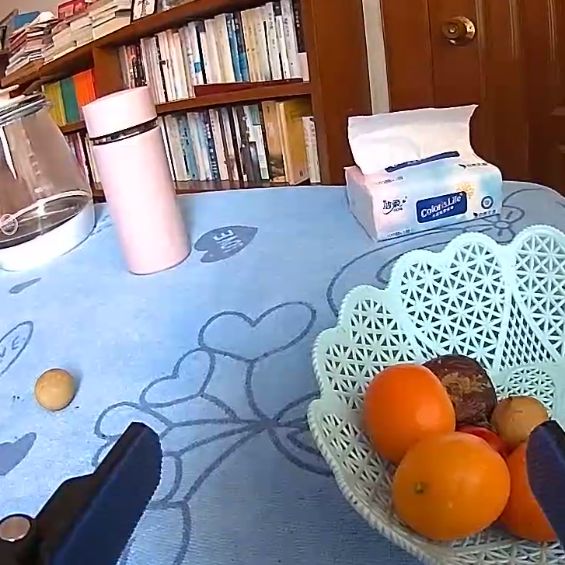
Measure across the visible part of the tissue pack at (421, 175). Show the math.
True size ≈ 10.7 cm
Opposite edges: (407, 111), (433, 228)
Size in pixels = √((433 - 407)² + (228 - 111)²) = 120 px
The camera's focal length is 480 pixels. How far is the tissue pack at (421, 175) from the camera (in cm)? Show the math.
Distance = focal length × true size / size in pixels = 480 × 10.7 / 120 = 42.8 cm
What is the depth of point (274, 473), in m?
0.21
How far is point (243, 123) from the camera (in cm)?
120.7
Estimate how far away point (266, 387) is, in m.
0.26
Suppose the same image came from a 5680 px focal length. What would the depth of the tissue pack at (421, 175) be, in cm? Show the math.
Distance = focal length × true size / size in pixels = 5680 × 10.7 / 120 = 506.5 cm
